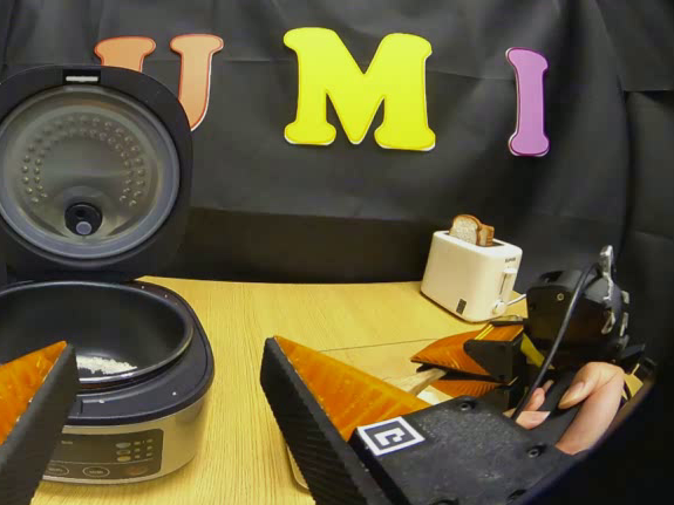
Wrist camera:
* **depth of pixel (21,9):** 48.4cm
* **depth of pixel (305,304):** 72.9cm
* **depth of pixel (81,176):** 27.8cm
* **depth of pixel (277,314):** 66.0cm
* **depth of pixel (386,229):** 83.3cm
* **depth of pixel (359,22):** 66.8cm
